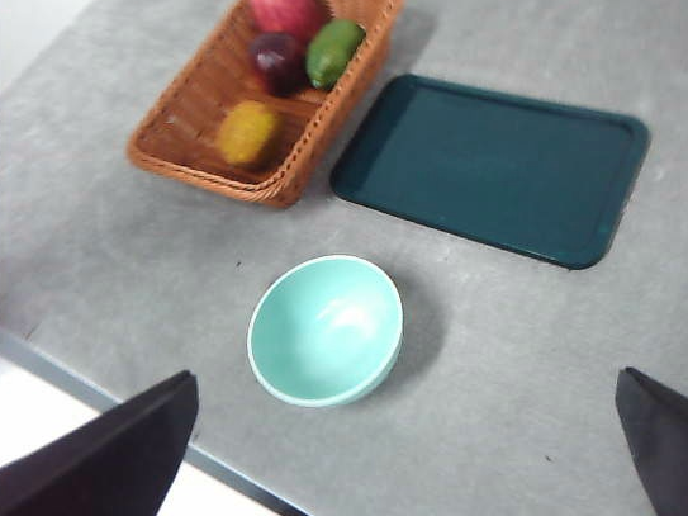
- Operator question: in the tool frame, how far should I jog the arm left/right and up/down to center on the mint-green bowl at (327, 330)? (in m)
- Move 0.067 m to the left and 0.164 m down.
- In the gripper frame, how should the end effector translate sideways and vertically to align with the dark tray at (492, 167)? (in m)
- To center the dark tray at (492, 167) on the tool axis, the gripper moves 0.079 m to the right and 0.048 m down.
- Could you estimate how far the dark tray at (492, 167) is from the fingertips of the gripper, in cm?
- Estimated at 42.5 cm.
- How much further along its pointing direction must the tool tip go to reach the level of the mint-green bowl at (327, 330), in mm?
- 319 mm or so.
